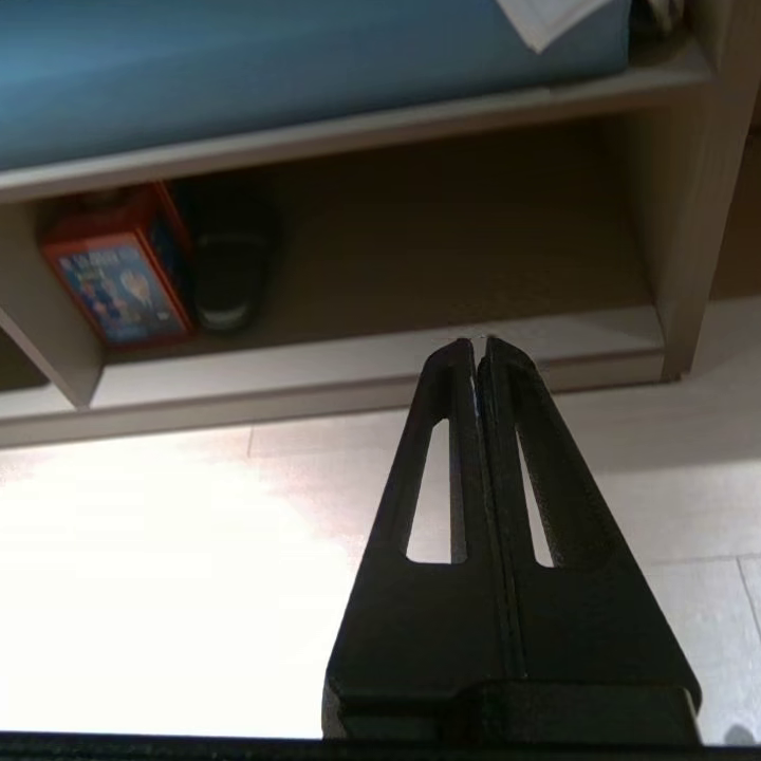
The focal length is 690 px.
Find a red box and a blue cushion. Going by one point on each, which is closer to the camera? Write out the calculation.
Red box: at (115, 255), depth ~ 88.9 cm
Blue cushion: at (26, 82), depth ~ 62.6 cm
Comparison: 62.6 < 88.9
Closer to the camera: blue cushion
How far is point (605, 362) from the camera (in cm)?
88.2
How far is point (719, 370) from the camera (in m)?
0.91
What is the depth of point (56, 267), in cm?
89.7
